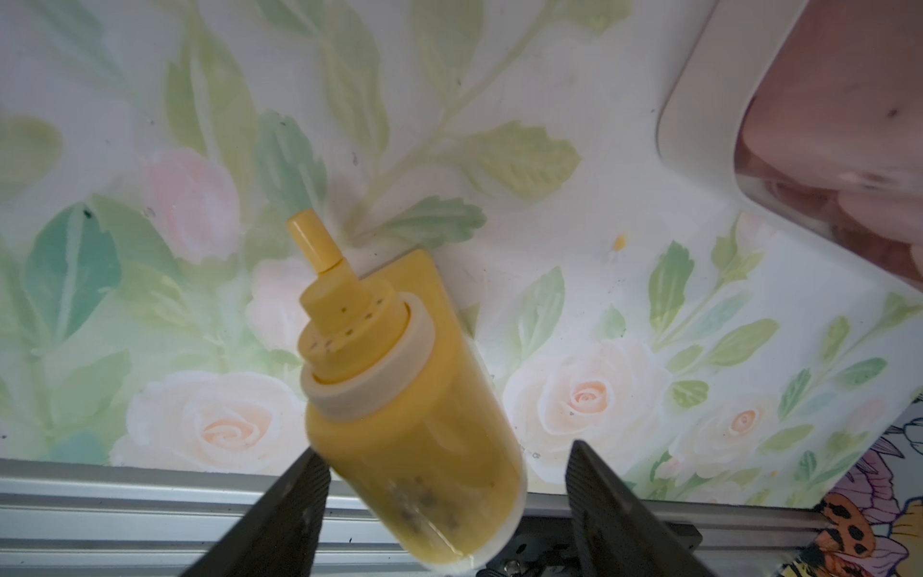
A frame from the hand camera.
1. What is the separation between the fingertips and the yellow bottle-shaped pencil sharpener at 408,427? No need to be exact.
3cm
